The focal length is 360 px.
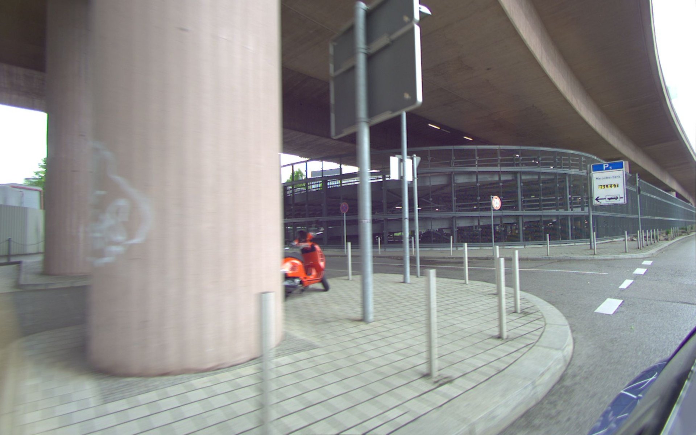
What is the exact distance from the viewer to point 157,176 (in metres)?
3.23

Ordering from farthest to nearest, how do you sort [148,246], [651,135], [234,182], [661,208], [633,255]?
[661,208], [651,135], [633,255], [234,182], [148,246]

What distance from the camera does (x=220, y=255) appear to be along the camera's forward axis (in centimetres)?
338

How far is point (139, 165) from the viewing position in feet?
10.6

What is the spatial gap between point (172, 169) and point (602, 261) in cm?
1461

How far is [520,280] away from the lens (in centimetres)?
913

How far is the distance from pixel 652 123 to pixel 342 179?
3443 cm

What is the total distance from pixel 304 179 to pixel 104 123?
70.5ft

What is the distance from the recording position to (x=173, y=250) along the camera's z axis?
3225mm

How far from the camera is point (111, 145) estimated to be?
131 inches

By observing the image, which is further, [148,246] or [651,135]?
[651,135]

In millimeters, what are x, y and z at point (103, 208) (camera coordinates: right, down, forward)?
(-2249, -43, 3379)

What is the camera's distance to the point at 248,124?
362cm

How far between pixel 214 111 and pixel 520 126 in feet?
95.6

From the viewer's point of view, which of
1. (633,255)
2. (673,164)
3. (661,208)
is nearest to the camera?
(633,255)

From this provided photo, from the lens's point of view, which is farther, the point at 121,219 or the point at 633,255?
the point at 633,255

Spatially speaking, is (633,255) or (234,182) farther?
(633,255)

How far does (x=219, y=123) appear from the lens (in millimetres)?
3431

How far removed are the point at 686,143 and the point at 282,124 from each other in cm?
6119

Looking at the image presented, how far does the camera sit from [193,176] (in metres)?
3.30

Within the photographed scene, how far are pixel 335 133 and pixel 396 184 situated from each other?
16710 millimetres

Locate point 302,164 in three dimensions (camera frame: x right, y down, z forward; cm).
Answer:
(-282, -327, 2499)

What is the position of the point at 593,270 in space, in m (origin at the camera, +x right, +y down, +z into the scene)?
(7.33, 1.62, 10.52)
